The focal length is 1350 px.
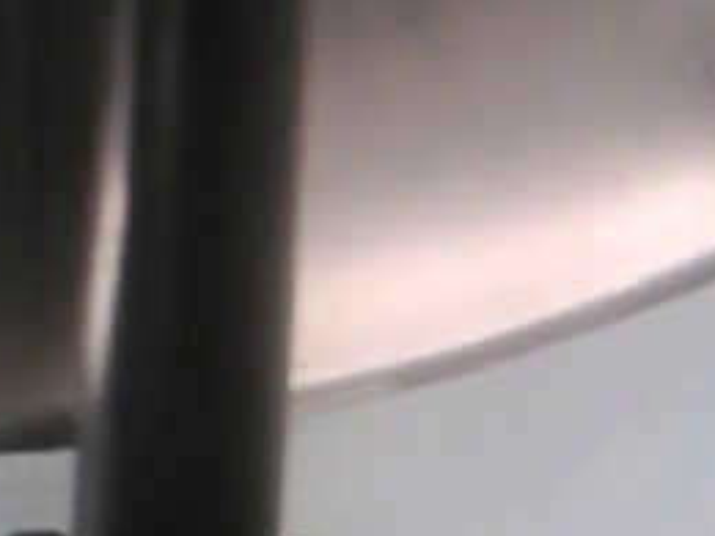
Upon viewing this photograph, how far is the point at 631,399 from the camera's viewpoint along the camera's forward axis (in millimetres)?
145

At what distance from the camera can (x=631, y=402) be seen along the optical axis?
0.474ft

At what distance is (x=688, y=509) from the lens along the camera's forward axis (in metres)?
0.156

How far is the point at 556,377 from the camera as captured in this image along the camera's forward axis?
0.140m

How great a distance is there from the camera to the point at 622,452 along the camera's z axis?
0.484ft

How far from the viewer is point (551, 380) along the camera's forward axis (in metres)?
0.139

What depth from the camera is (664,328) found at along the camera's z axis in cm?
14.2
